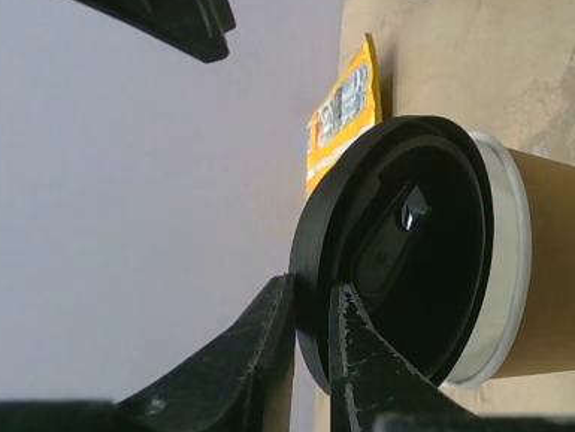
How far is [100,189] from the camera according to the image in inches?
28.27

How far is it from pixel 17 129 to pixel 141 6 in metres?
0.526

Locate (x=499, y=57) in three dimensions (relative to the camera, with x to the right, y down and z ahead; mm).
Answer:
(135, -101, 355)

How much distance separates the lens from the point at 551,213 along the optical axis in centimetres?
16.4

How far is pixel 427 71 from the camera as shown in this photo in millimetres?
470

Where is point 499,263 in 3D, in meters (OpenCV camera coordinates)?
(0.062, 0.014, 0.165)

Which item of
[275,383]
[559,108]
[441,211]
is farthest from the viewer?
[559,108]

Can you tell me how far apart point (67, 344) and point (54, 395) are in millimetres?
58

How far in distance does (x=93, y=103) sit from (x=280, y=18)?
0.857 feet

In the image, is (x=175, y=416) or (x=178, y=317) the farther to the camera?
(x=178, y=317)

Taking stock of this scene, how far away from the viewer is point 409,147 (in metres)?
0.162

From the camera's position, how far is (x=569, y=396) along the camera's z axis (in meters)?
0.262

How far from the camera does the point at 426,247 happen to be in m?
0.168

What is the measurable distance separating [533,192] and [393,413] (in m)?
0.115

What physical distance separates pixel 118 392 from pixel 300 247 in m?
0.618

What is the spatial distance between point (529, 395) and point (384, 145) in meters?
0.205

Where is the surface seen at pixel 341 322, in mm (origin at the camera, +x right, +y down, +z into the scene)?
(11, 21, 115)

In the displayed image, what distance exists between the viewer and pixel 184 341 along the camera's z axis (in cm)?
72.1

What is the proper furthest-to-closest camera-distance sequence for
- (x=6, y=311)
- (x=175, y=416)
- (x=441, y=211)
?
(x=6, y=311) > (x=441, y=211) > (x=175, y=416)

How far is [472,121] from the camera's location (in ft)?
1.256

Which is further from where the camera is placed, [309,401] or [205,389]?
[309,401]

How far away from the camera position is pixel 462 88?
0.403 meters

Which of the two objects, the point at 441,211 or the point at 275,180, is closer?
the point at 441,211
